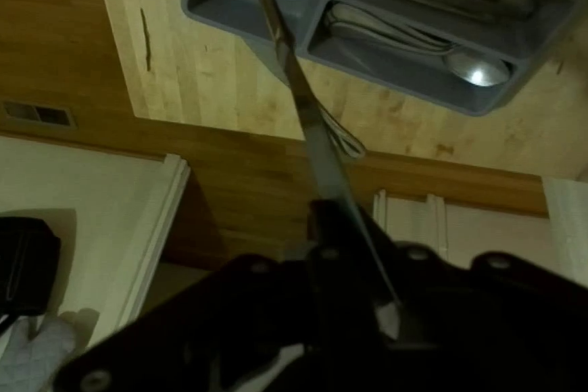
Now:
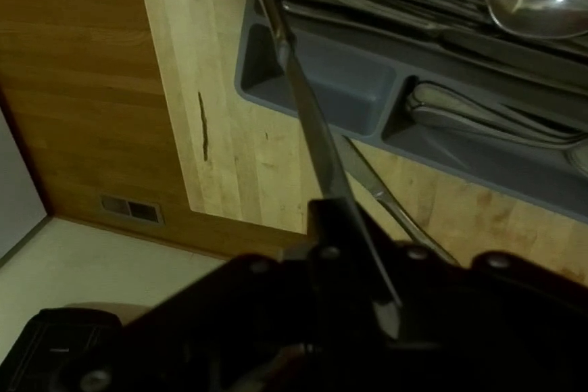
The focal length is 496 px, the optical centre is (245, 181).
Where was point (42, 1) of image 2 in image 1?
out of view
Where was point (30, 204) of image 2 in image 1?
out of view
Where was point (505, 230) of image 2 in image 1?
[399, 118]
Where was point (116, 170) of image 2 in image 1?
[18, 74]
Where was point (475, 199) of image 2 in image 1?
[377, 95]
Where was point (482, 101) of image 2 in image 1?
[384, 18]
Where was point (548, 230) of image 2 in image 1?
[429, 116]
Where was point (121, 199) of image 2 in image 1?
[27, 104]
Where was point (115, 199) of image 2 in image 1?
[20, 105]
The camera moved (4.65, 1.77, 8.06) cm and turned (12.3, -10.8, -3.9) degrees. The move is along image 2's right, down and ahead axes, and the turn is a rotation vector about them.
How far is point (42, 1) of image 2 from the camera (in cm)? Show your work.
In image 1: out of view, so can't triangulate
Depth by eye ≈ 171.9 cm
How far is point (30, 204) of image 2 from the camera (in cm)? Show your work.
In image 1: out of view, so can't triangulate
Depth by eye ≈ 240.3 cm
